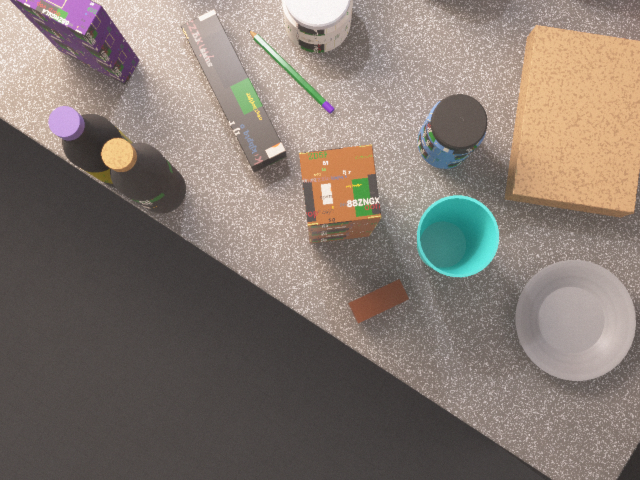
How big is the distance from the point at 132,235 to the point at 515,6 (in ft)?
3.240

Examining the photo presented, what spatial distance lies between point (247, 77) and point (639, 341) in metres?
0.570

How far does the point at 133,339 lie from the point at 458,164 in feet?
3.121

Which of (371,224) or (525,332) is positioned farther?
(525,332)

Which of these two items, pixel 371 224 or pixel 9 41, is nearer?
pixel 371 224

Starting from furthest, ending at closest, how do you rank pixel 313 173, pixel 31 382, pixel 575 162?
pixel 31 382 > pixel 575 162 > pixel 313 173

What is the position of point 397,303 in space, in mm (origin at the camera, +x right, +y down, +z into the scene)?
(92, 75, 996)

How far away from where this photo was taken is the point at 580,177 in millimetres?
990

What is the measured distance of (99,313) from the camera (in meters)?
1.742

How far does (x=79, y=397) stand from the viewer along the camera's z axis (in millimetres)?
1726

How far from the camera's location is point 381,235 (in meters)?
1.030

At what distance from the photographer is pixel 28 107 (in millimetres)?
1043

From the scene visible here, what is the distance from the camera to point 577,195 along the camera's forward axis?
0.988 meters

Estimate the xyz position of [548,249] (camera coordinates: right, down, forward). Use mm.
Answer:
(279, 12, 1029)

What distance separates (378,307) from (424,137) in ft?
0.676

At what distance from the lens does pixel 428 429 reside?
1723mm

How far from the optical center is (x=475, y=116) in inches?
36.34
